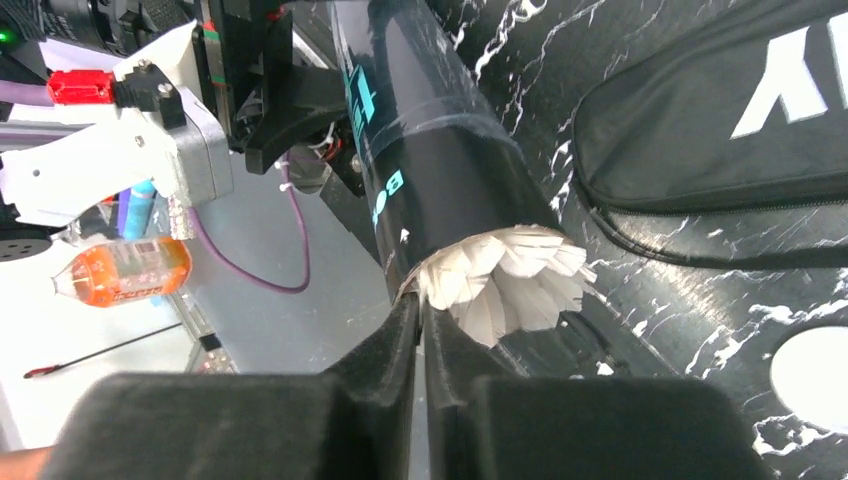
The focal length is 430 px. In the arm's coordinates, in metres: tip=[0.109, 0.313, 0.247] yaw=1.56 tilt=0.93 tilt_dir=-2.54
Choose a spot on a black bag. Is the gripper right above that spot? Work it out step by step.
Black bag: pixel (711, 130)
Spot straight below the gripper: (605, 235)
Gap right in the image ≈ 0.064 m
Gap up in the image ≈ 0.073 m
Image right, in the arm's axes = (cos(yaw), sin(yaw)) = (cos(1.56), sin(1.56)) = (0.011, 1.000)
Image up, in the arm's axes = (-sin(yaw), cos(yaw)) = (-1.000, 0.011)
Move = gap right × image right + gap up × image up = 0.064 × (0.011, 1.000) + 0.073 × (-1.000, 0.011) = (-0.072, 0.065) m
Goal = tip + move = (0.109, 0.313) + (-0.072, 0.065) = (0.037, 0.378) m
Length of the move = √((-0.072)² + 0.065²) = 0.097 m
Lined up (within 0.02 m)? 0.097 ≥ 0.02, so no
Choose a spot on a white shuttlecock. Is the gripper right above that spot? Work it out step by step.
White shuttlecock: pixel (510, 277)
Spot straight below the gripper: (605, 235)
Gap right in the image ≈ 0.023 m (measured parallel to the ground, though from here the point appears left of the landing spot)
Gap up in the image ≈ 0.007 m (measured parallel to the ground, though from here the point appears below the landing spot)
Image right, in the arm's axes = (cos(yaw), sin(yaw)) = (cos(1.56), sin(1.56)) = (0.011, 1.000)
Image up, in the arm's axes = (-sin(yaw), cos(yaw)) = (-1.000, 0.011)
Move = gap right × image right + gap up × image up = 0.023 × (0.011, 1.000) + 0.007 × (-1.000, 0.011) = (-0.007, 0.023) m
Goal = tip + move = (0.109, 0.313) + (-0.007, 0.023) = (0.102, 0.336) m
Length of the move = √((-0.007)² + 0.023²) = 0.024 m
Lined up (within 0.02 m)? 0.024 ≥ 0.02, so no
